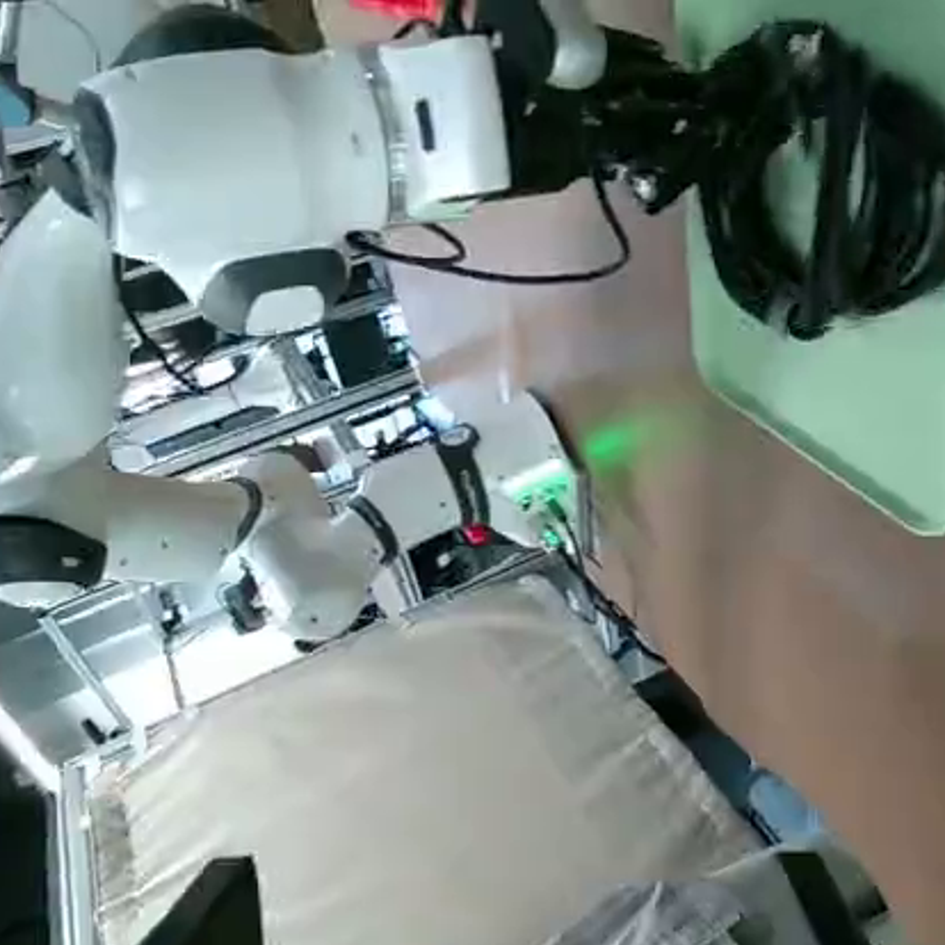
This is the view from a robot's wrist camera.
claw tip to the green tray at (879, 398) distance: 44.3cm.
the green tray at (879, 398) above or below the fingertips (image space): Above.
